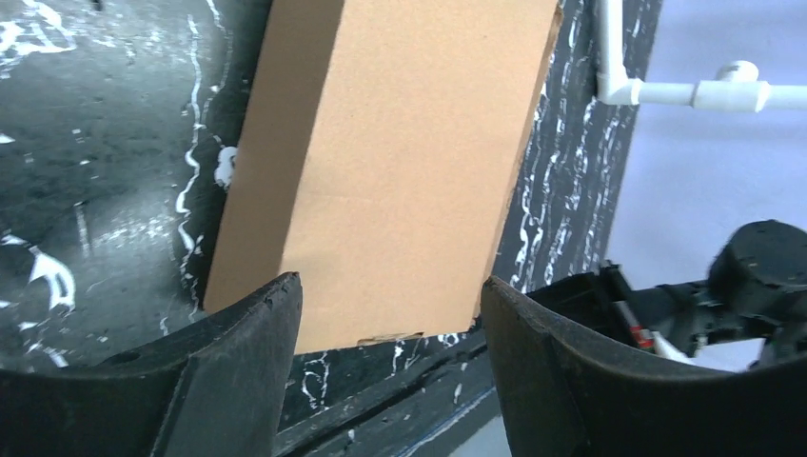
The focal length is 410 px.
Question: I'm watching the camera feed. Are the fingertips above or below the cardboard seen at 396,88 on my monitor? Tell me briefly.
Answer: In the 2D image, the fingertips are below the cardboard seen at 396,88.

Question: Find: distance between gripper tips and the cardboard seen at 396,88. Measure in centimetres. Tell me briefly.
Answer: From the end effector fingertips to the cardboard seen at 396,88 it is 10.2 centimetres.

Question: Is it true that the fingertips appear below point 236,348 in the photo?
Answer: No.

